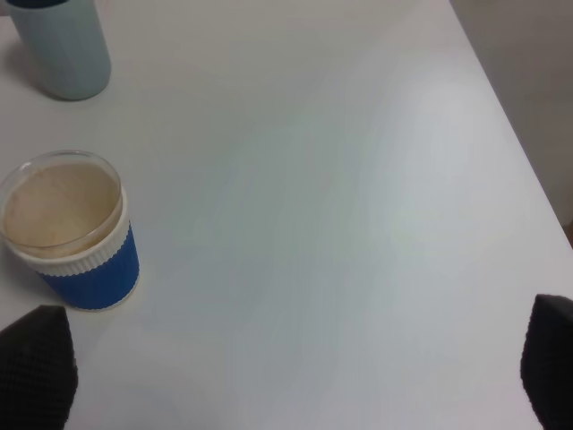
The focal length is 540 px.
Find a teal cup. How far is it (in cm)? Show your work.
Location: (60, 45)
Endpoints: (29, 54), (102, 33)
Apparent size = √((102 - 29)² + (54 - 33)²) = 76 px
True size ≈ 6.2 cm
Depth = focal length · true size / apparent size = 540 · 6.2 / 76 = 44.1 cm
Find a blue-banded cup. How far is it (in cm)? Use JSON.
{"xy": [73, 235], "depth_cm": 31.6}
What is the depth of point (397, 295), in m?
0.398
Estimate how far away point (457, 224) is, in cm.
44.4
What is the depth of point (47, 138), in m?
0.470
